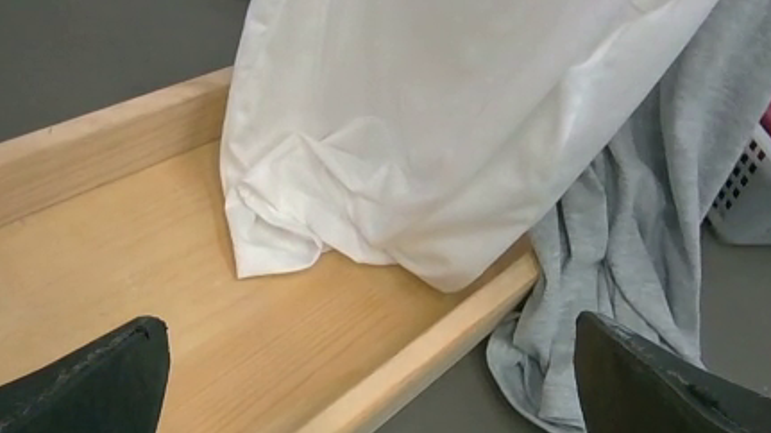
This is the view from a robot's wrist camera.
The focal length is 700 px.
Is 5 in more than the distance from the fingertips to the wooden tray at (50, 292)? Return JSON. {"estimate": false}
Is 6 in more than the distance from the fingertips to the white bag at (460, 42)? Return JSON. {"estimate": false}
